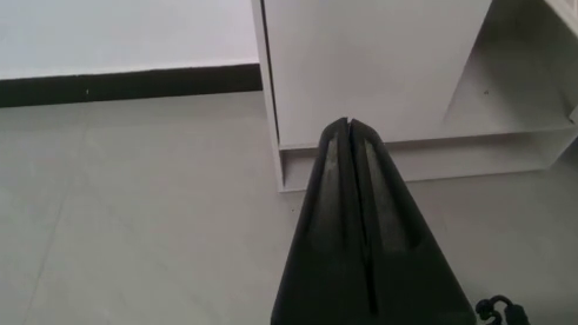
Operator: Distance from camera to the surface at x=503, y=32: does it exceed 10 inches? Answer yes or no.
Robot: Yes.
Operator: Is the separation between the surface at x=499, y=187 and the camera under 60 inches? Answer yes or no.
Robot: Yes.
Operator: How far back from the lens is the surface at x=60, y=84? (Unit: inches) No need to be exact.
Robot: 29 inches.
Operator: Next, the distance between the surface at x=503, y=32 and the surface at x=128, y=170. (Unit: inches) No need to be exact.
Robot: 28 inches.
Operator: Could you estimate how far the surface at x=139, y=25 is from the camera? (Unit: inches) No need to be exact.
Robot: 26 inches.
